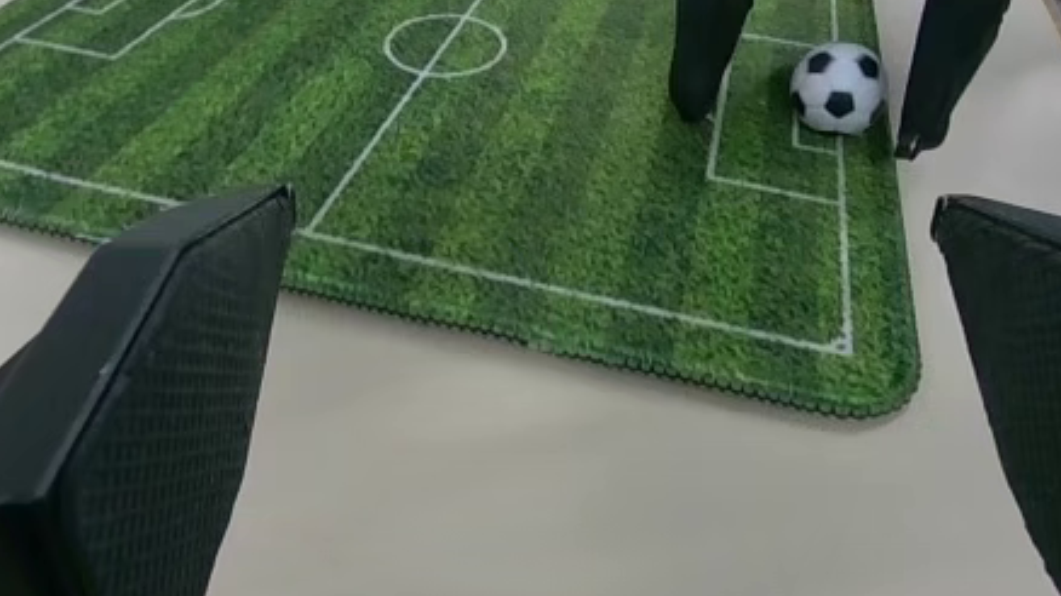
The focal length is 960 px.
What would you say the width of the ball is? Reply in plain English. The ball: about 2.3 centimetres.
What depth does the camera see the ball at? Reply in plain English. That's 23.4 centimetres.
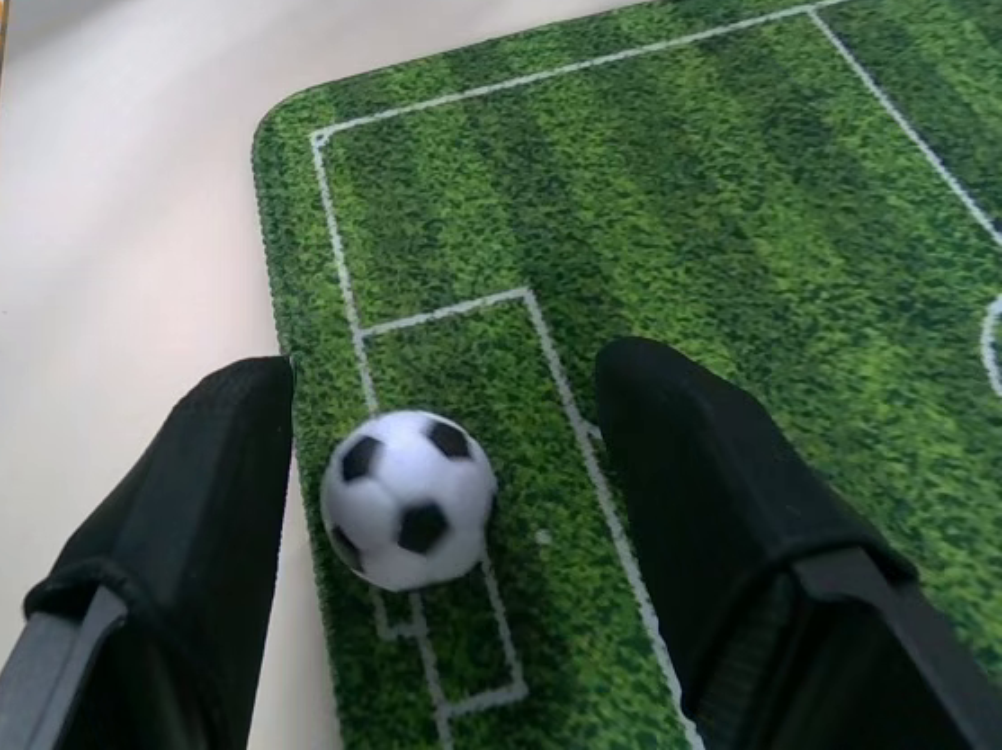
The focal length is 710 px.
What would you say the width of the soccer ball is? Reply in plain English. The soccer ball: about 2.3 centimetres.
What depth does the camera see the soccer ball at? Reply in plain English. That's 9.1 centimetres.
